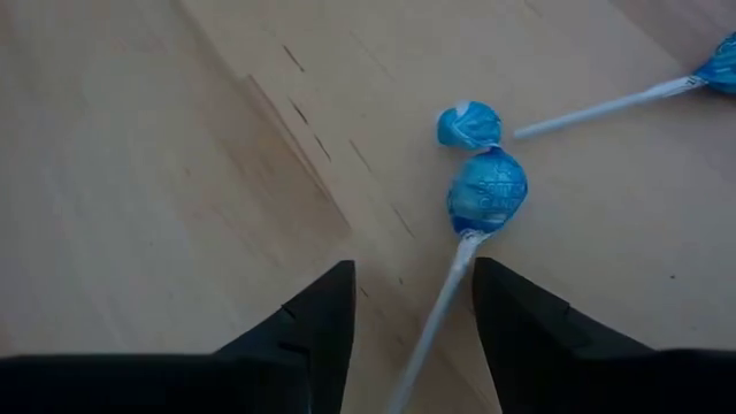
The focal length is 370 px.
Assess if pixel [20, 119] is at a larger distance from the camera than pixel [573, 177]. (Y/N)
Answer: Y
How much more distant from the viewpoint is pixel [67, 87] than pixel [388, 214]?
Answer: 0.033 m
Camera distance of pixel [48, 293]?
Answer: 0.133 m
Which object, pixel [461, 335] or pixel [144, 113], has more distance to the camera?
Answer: pixel [144, 113]
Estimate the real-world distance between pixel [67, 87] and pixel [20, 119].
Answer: 0.024 m
